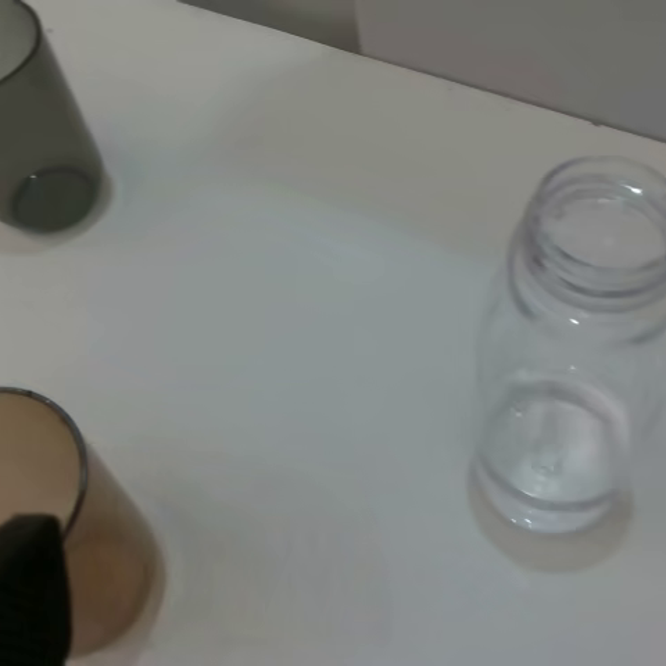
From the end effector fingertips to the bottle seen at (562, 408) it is 281 mm.
